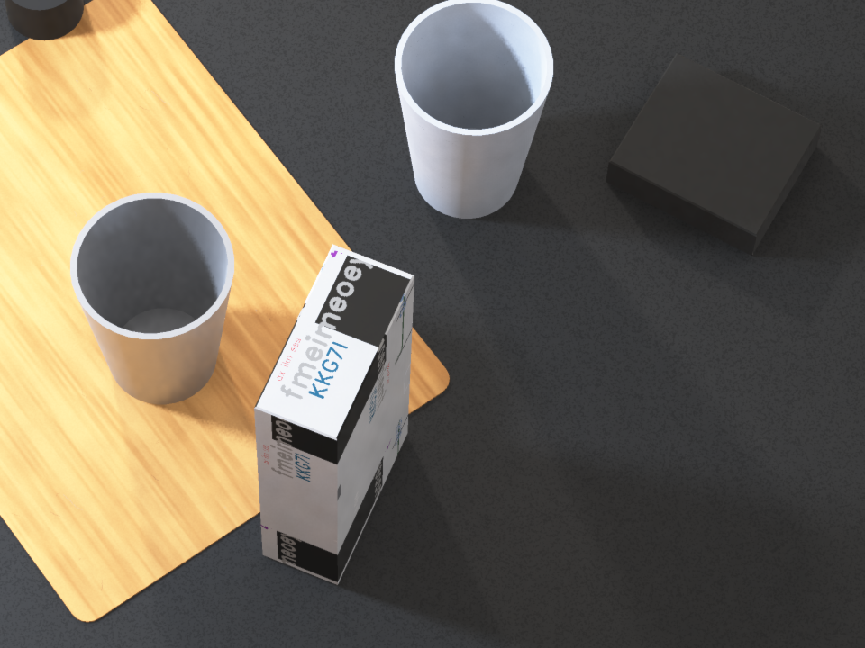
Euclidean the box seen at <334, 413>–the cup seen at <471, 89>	0.27 m
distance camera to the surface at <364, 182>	1.64 m
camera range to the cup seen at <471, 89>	1.62 m
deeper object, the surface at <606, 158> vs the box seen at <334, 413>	The surface at <606, 158>
